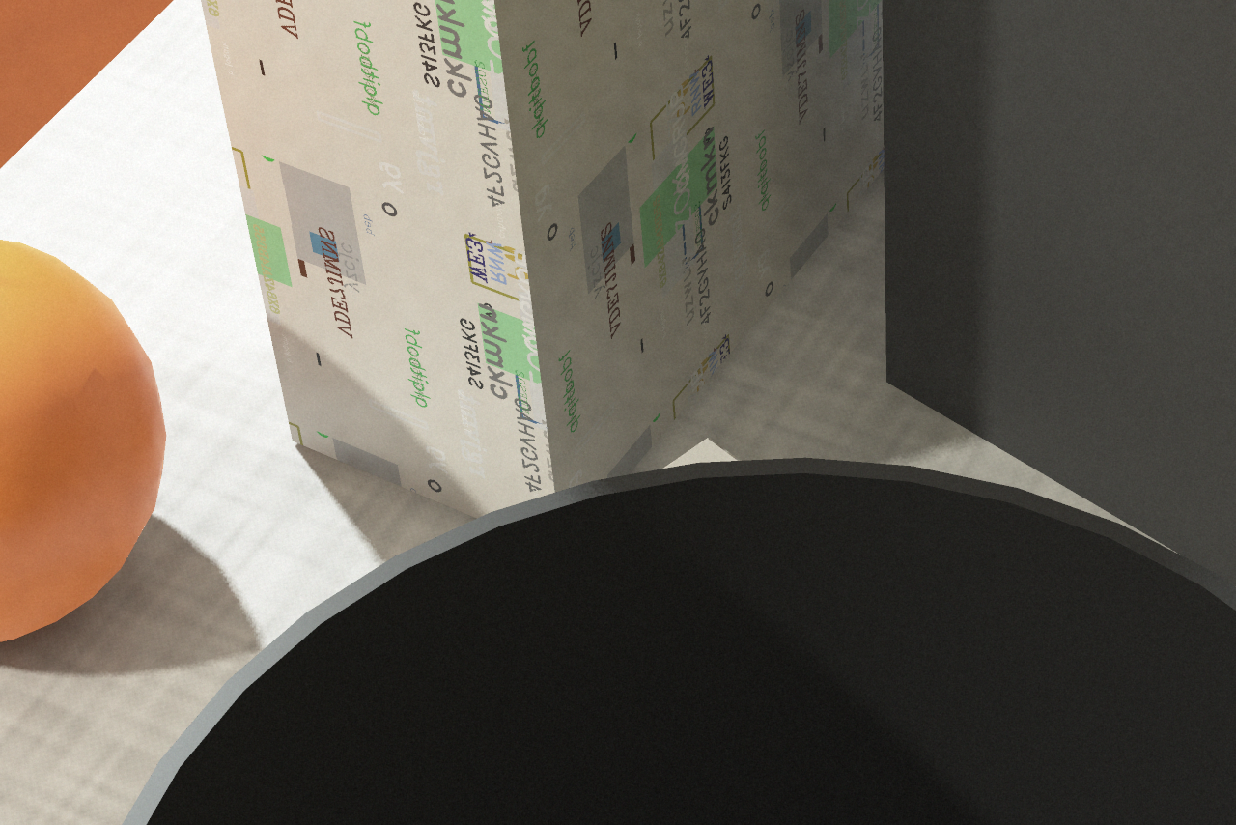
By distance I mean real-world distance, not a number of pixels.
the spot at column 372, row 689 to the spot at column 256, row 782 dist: 2.2 centimetres
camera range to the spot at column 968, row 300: 52.9 centimetres
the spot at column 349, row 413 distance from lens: 54.3 centimetres
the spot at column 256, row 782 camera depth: 40.3 centimetres
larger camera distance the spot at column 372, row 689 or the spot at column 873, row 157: the spot at column 873, row 157
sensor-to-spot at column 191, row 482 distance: 55.5 centimetres
